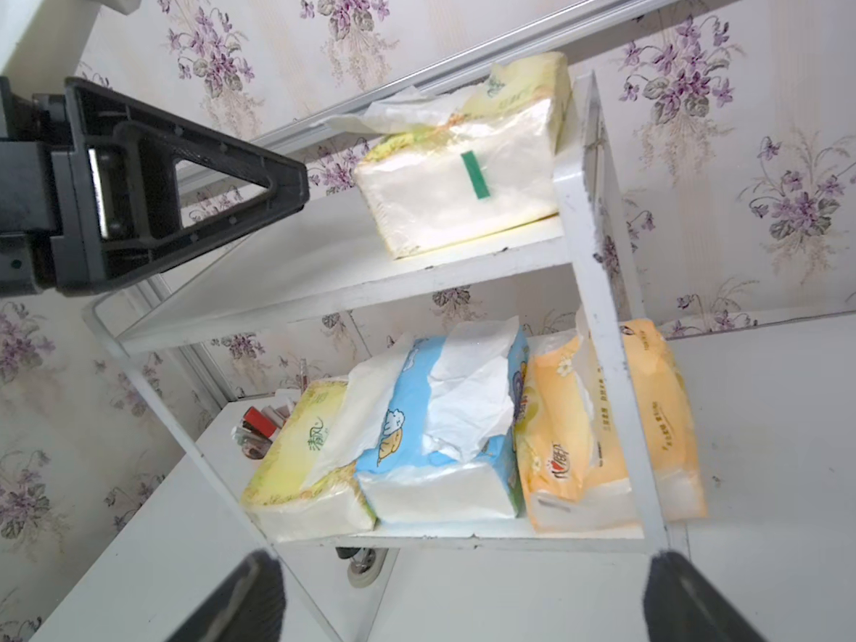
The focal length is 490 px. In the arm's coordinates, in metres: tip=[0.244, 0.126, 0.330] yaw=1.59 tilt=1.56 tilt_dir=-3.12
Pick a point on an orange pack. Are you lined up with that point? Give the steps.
Orange pack: pixel (596, 441)
Spot straight below the gripper: below the picture
Error right in the picture ≈ 0.037 m
Error up in the picture ≈ 0.148 m
Picture right, in the arm's axes = (cos(yaw), sin(yaw)) = (cos(1.59), sin(1.59)) = (-0.019, 1.000)
Picture up, in the arm's axes = (-sin(yaw), cos(yaw)) = (-1.000, -0.019)
Move = error right × picture right + error up × picture up = 0.037 × (-0.019, 1.000) + 0.148 × (-1.000, -0.019) = (-0.149, 0.034) m
Goal = tip + move = (0.244, 0.126) + (-0.149, 0.034) = (0.095, 0.160) m
Distance to move = √((-0.149)² + 0.034²) = 0.153 m
Lined up (within 0.02 m)? 0.153 ≥ 0.02, so no
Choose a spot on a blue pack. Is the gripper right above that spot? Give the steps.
Blue pack: pixel (447, 441)
Spot straight below the gripper: below the picture
Error right in the picture ≈ -0.048 m
Error up in the picture ≈ 0.169 m
Picture right, in the arm's axes = (cos(yaw), sin(yaw)) = (cos(1.59), sin(1.59)) = (-0.019, 1.000)
Picture up, in the arm's axes = (-sin(yaw), cos(yaw)) = (-1.000, -0.019)
Move = error right × picture right + error up × picture up = -0.048 × (-0.019, 1.000) + 0.169 × (-1.000, -0.019) = (-0.168, -0.051) m
Goal = tip + move = (0.244, 0.126) + (-0.168, -0.051) = (0.076, 0.075) m
Distance to move = √((-0.168)² + (-0.051)²) = 0.176 m
Lined up (within 0.02 m)? 0.176 ≥ 0.02, so no
